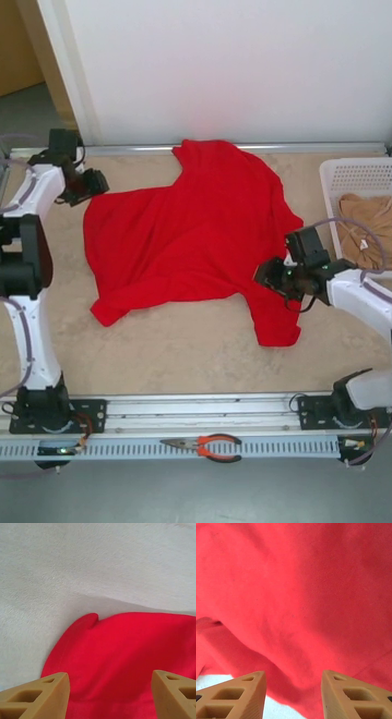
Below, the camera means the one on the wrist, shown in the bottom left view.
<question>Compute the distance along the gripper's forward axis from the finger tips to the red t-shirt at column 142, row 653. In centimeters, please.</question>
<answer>~6.7 cm</answer>
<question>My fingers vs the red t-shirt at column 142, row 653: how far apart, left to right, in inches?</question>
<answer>1.4 in right</answer>
